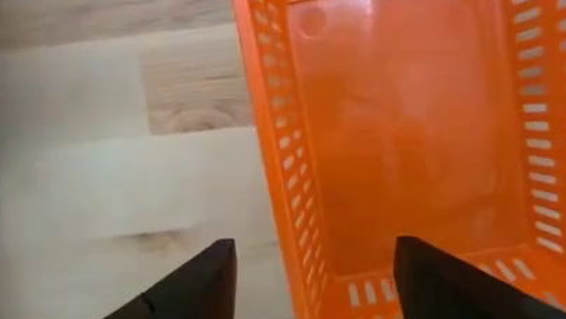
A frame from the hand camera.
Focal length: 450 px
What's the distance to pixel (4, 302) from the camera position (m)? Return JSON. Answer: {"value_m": 0.220}
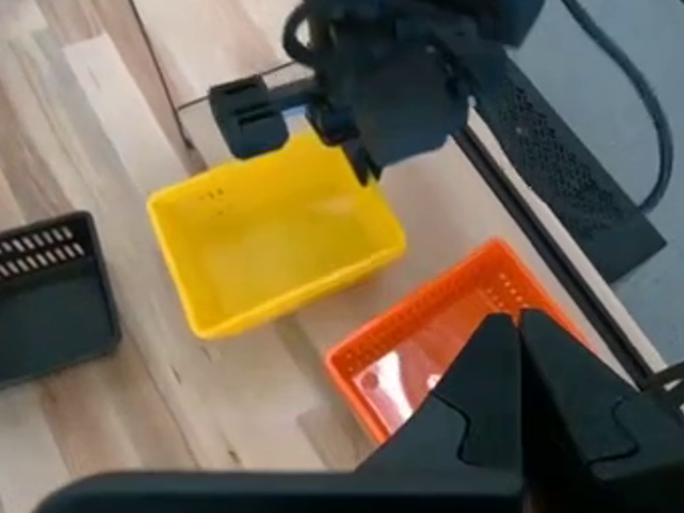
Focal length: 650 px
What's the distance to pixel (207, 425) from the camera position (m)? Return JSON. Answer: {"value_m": 0.522}
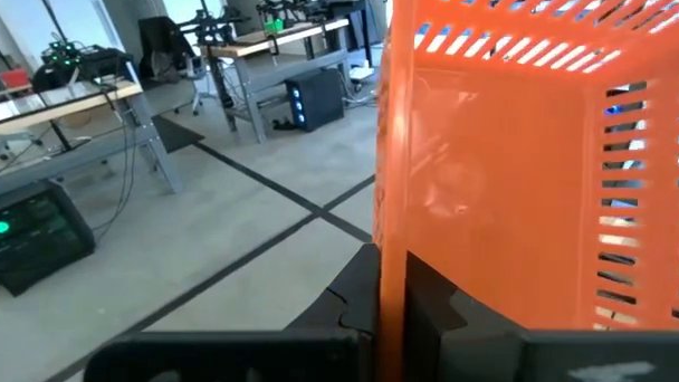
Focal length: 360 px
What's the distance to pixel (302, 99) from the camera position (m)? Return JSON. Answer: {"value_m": 3.448}
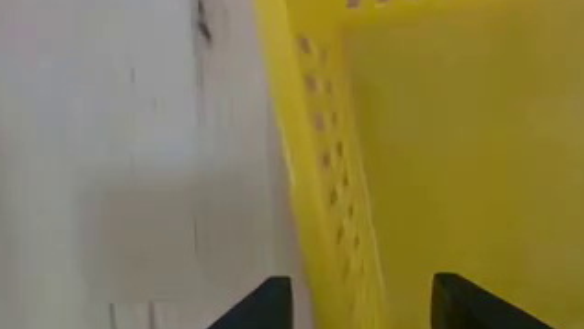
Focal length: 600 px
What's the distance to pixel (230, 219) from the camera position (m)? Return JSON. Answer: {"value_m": 0.149}
